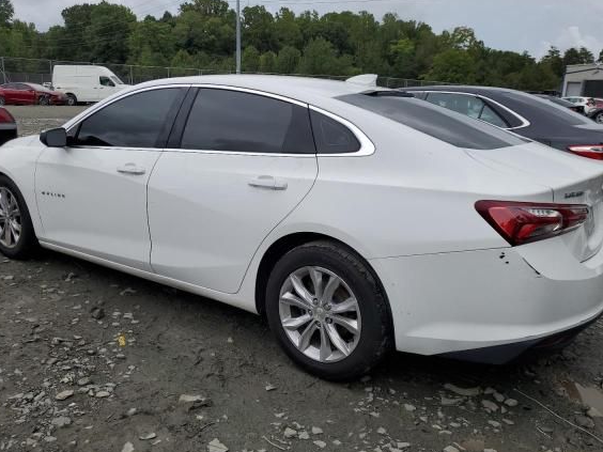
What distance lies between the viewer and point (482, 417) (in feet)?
9.03

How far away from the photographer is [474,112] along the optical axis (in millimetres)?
6263

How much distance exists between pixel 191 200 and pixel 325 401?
1349 millimetres

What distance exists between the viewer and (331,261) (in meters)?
2.77

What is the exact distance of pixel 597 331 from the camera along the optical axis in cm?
375

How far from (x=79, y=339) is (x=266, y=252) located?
1.29m

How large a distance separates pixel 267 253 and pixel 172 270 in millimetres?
756

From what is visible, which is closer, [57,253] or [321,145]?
[321,145]

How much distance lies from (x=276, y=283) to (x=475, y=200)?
3.67ft

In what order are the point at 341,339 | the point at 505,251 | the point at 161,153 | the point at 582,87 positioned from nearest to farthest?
the point at 505,251 < the point at 341,339 < the point at 161,153 < the point at 582,87

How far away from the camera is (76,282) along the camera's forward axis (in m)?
4.27

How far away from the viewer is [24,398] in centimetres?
277

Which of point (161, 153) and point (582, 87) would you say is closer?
point (161, 153)

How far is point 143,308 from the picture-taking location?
12.7 feet

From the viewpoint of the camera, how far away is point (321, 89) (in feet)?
10.9

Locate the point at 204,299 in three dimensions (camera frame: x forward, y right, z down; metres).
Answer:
(4.04, -0.68, 0.52)

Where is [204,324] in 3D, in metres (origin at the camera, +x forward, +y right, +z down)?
(3.66, -0.62, 0.63)

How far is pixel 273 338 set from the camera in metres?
3.51

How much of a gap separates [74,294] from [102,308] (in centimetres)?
36

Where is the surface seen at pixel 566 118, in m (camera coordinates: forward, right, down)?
(5.81, 2.66, -1.09)

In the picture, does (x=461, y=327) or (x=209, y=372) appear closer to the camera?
(x=461, y=327)

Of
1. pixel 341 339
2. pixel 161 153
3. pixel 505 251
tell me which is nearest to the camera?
pixel 505 251

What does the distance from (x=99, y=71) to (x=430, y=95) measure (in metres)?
30.1
